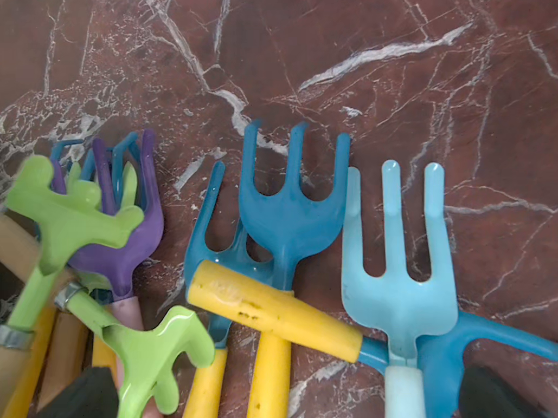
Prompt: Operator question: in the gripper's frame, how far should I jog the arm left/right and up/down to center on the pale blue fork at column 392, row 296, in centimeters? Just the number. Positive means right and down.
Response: 5.9, 5.9

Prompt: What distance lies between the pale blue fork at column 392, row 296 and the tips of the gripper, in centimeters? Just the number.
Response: 12.4

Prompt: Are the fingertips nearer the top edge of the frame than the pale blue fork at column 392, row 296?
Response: no

